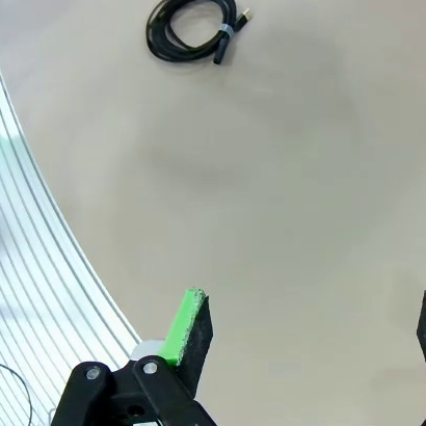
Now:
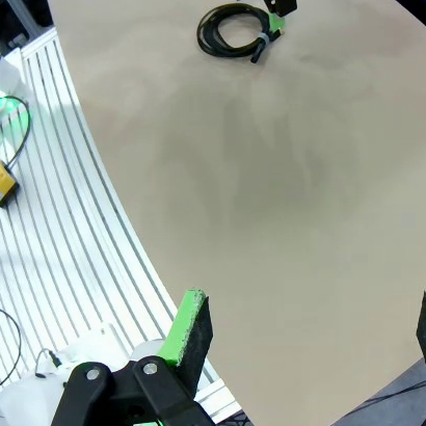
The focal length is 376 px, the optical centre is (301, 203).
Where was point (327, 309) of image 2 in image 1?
[339, 366]
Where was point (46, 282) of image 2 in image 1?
[40, 334]
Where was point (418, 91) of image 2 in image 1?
[425, 77]
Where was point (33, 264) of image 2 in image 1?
[24, 315]
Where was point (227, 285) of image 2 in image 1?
[222, 350]
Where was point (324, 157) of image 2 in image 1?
[318, 181]
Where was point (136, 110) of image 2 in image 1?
[88, 146]
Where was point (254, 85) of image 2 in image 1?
[221, 95]
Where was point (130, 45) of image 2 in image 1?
[73, 61]
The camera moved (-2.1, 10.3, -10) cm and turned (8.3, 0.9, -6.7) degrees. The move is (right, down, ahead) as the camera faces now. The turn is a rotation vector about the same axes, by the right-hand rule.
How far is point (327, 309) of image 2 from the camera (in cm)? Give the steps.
Match in image 1: (339, 366)
Lens distortion: too large to triangulate
Depth ≈ 45.3 cm
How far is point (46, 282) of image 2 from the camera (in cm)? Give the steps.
Match in image 1: (40, 334)
Lens distortion: too large to triangulate
Depth ≈ 58.8 cm
